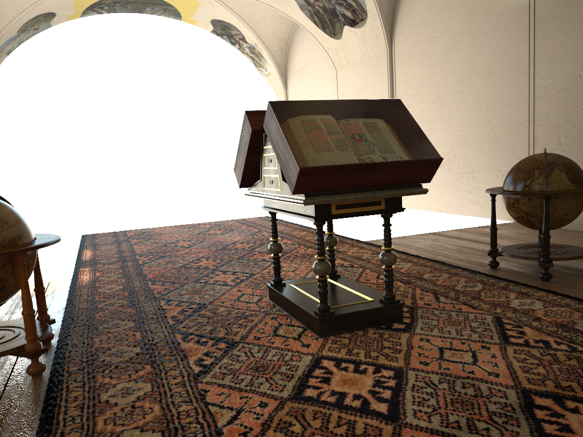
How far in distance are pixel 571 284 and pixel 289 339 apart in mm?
3224

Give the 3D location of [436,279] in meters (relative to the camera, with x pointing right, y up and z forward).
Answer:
(1.67, -0.59, 5.79)

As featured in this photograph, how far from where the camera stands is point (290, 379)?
11.2ft

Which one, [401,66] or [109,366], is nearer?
[109,366]

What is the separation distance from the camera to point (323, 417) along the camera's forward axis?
286cm

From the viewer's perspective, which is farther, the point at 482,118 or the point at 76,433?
the point at 482,118

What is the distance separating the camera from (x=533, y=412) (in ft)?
9.19

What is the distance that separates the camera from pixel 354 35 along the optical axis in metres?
14.3

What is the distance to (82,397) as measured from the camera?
333cm

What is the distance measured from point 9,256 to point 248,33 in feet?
56.5

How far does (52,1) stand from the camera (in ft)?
53.4

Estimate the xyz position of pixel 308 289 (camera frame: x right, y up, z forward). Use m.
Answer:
(0.17, -0.61, 5.00)

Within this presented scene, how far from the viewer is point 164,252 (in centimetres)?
877

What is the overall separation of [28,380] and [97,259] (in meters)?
5.00

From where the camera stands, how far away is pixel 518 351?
11.9 ft

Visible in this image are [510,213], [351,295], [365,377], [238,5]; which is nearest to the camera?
[365,377]

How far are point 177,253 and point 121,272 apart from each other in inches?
55.4

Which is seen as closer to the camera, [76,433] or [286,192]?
[76,433]

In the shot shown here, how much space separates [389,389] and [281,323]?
1.58 meters

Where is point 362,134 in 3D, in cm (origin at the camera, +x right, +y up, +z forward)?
(57, 75, 405)

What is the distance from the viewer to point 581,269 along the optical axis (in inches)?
233

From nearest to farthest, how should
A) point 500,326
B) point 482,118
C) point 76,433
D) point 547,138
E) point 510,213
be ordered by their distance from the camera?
point 76,433 < point 500,326 < point 510,213 < point 547,138 < point 482,118

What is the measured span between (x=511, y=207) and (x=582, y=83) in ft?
12.6
